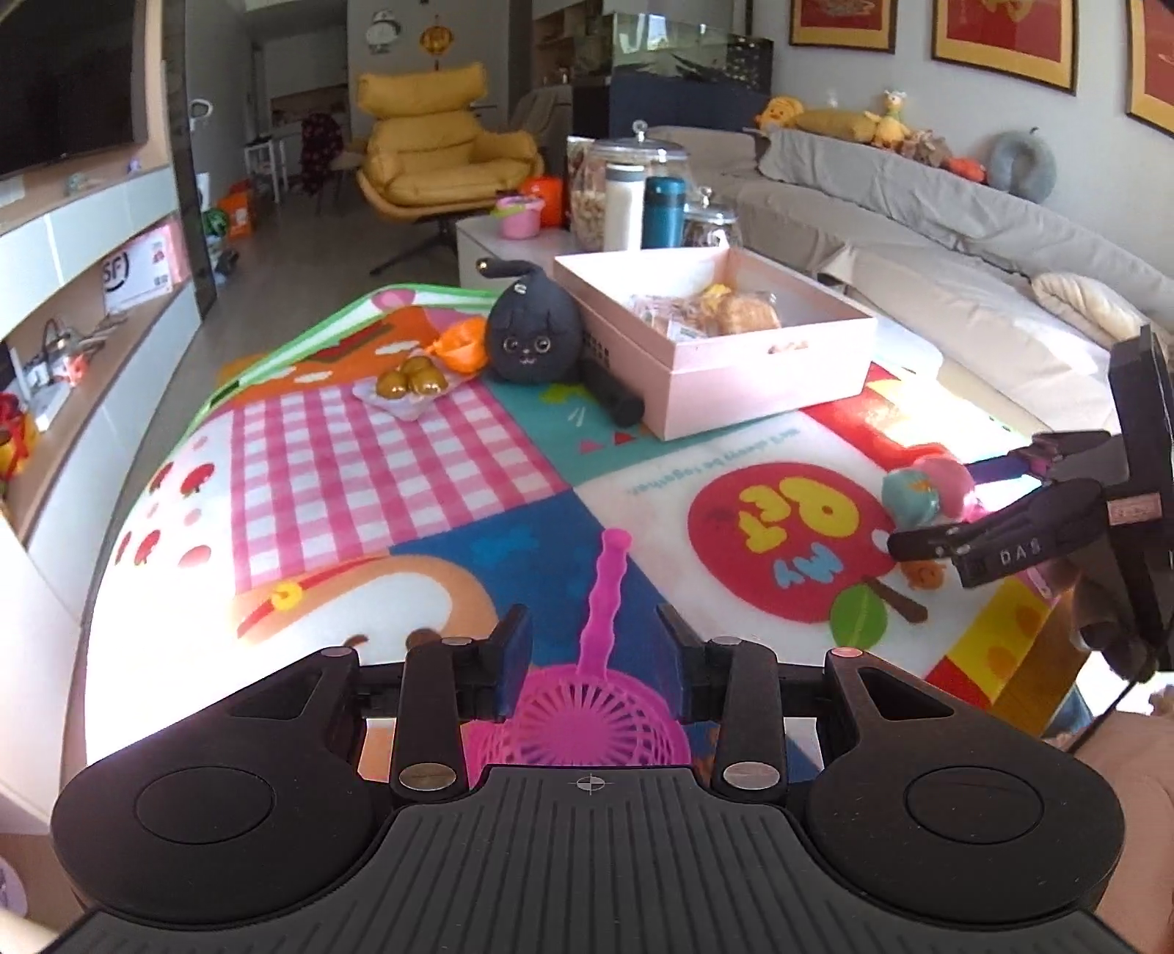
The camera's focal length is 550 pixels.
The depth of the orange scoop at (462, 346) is 41 centimeters.
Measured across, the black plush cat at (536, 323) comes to 6 centimeters.
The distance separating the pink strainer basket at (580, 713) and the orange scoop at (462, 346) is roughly 31 centimeters.
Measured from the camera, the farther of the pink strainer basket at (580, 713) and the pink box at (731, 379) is the pink box.
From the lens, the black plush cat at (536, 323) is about 36 centimeters away.
